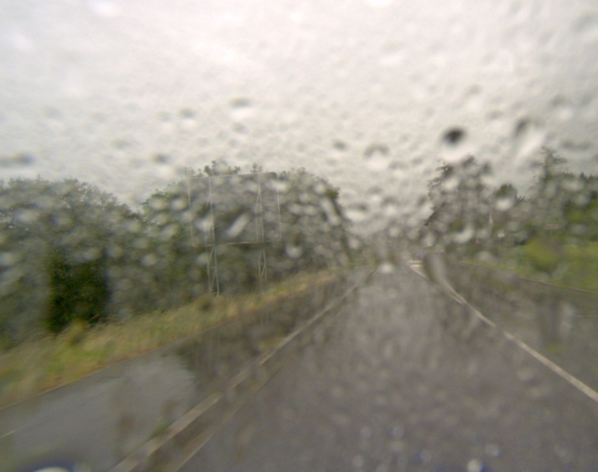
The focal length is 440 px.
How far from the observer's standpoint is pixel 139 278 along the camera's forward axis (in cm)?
2900

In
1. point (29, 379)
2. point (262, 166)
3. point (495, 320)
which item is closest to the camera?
point (29, 379)

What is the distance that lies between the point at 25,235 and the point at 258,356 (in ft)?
91.3

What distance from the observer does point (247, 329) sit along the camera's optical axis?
388 inches

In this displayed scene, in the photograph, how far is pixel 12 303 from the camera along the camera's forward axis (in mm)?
26942

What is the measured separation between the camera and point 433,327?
7.82m

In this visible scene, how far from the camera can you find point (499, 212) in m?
74.0

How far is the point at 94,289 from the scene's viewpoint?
2909cm

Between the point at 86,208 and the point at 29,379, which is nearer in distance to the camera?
the point at 29,379

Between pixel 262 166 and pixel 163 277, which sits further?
pixel 262 166

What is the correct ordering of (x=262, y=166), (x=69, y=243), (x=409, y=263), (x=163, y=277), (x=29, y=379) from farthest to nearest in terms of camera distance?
1. (x=262, y=166)
2. (x=409, y=263)
3. (x=163, y=277)
4. (x=69, y=243)
5. (x=29, y=379)

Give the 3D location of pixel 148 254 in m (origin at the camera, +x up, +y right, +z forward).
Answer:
(-1.21, -8.51, 29.01)

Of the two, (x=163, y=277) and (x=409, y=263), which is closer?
(x=163, y=277)

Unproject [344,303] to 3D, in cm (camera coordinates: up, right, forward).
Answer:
(-224, 161, 1441)

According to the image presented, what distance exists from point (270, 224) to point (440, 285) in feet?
23.8

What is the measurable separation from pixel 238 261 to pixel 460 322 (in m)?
29.1

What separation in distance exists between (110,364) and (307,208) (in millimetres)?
52777

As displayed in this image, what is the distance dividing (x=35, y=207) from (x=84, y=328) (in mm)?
9187

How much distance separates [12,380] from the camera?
6.64 metres

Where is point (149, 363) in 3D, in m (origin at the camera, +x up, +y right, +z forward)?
(-1.99, -2.20, 7.40)

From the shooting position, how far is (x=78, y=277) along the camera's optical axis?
99.6 ft

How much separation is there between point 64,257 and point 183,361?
2343 cm

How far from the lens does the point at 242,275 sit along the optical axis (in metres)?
42.2
